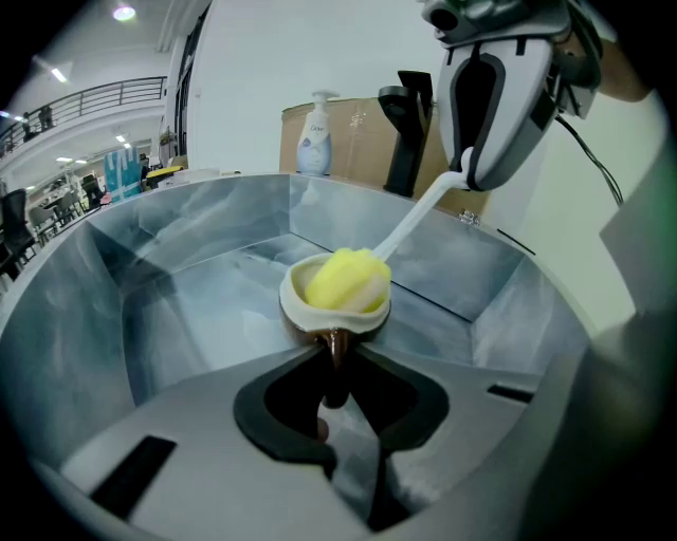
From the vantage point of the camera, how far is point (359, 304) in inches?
4.53

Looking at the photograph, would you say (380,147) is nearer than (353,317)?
No

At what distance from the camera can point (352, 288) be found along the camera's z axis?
116mm

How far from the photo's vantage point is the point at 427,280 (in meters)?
0.22

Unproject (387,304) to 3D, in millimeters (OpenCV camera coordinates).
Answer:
(40, 30, 126)

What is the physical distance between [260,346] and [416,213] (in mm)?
173

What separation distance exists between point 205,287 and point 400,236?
9.28 inches

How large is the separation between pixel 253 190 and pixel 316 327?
0.843ft

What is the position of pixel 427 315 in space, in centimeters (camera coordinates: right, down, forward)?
(12.9, 6.8, 20.8)

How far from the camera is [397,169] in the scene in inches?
8.63

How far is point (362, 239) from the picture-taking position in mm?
261

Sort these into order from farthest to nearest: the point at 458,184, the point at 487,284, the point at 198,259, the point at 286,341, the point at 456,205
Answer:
1. the point at 456,205
2. the point at 198,259
3. the point at 487,284
4. the point at 286,341
5. the point at 458,184

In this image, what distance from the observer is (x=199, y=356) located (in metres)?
0.11

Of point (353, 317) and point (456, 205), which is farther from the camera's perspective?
point (456, 205)

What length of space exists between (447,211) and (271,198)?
306mm

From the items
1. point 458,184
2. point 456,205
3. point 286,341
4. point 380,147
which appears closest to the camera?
point 458,184

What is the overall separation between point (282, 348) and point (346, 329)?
2.98 inches

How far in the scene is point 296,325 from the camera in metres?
0.12

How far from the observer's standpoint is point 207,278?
0.628ft

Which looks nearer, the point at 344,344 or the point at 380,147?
the point at 344,344

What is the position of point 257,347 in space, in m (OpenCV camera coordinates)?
(-0.077, 0.076, 0.134)

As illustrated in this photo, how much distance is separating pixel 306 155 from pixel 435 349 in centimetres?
37.1

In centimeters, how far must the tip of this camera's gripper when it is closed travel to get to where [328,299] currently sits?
3.4

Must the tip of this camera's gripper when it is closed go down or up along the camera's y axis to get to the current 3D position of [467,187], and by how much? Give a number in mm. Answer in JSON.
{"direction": "up", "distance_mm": 107}

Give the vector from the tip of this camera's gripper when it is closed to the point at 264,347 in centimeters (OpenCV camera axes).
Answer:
(-7.8, 2.2, 2.6)

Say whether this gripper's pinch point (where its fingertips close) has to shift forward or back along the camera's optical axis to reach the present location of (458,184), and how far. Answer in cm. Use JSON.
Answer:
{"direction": "back", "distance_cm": 2.8}

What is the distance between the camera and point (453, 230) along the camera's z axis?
17.4 cm
